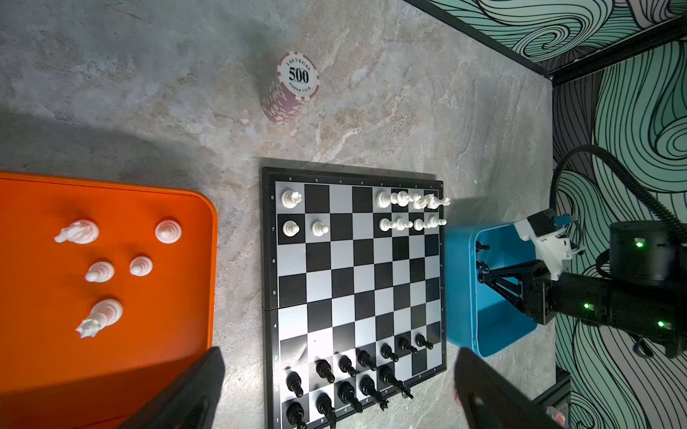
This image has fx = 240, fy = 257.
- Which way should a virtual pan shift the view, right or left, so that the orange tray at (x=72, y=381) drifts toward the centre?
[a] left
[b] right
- a
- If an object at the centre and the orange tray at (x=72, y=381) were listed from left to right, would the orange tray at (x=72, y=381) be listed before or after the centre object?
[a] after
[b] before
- b
